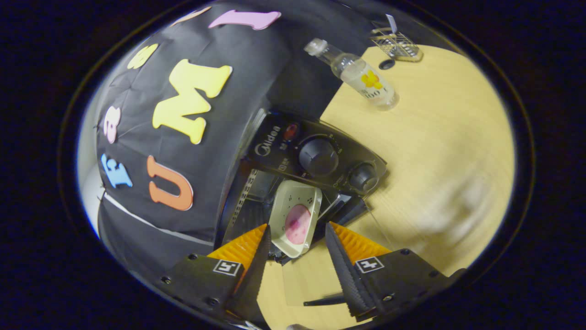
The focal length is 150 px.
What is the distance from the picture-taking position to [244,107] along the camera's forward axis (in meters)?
0.444

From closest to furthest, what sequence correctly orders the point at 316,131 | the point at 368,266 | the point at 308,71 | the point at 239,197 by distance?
the point at 368,266 < the point at 316,131 < the point at 239,197 < the point at 308,71

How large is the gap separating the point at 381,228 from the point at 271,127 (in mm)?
212

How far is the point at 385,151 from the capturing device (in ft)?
0.692

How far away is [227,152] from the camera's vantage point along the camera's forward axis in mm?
537

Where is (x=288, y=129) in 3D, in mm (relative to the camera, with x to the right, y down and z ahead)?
(-4, -33, 107)

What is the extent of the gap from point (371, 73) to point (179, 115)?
2.111ft

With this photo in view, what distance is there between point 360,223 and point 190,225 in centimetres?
77.7

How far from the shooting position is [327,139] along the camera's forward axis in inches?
4.71

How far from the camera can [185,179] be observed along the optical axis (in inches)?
21.02

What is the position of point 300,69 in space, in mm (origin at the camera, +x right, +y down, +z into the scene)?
(22, -370, 377)

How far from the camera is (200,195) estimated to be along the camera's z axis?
564 millimetres

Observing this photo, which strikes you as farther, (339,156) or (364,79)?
(364,79)

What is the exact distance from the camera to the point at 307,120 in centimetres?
10.8

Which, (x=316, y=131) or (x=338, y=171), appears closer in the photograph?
(x=316, y=131)

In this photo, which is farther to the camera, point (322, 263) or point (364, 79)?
point (322, 263)

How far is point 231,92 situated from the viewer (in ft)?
1.346

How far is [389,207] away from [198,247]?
0.884 metres

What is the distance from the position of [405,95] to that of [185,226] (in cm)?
100.5

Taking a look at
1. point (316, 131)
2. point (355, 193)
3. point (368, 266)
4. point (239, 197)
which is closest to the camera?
point (368, 266)

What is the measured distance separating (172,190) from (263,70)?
28.00 inches

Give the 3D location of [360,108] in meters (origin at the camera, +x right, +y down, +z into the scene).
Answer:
(0.157, -0.159, 0.286)

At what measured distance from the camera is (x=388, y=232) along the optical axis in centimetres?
15.9
